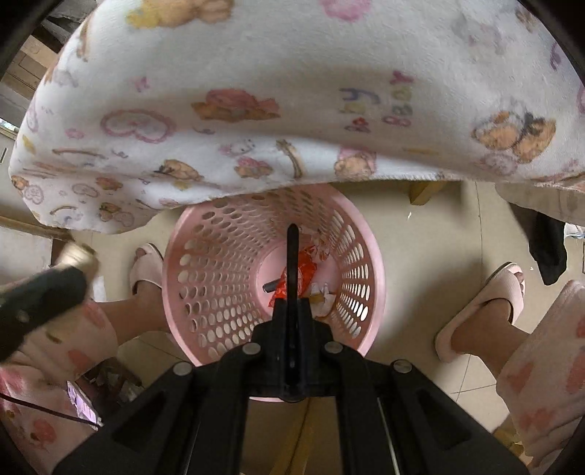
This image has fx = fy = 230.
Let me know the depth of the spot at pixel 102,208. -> about 186 mm
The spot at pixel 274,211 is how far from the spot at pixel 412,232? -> about 264 mm
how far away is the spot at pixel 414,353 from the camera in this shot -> about 348 mm
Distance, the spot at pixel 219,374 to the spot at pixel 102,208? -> about 244 mm
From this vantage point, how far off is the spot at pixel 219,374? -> about 62 mm
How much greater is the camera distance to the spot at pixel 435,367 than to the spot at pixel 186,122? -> about 260 mm
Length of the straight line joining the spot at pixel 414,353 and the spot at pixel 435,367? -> about 64 mm
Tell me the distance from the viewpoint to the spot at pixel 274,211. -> about 306 mm
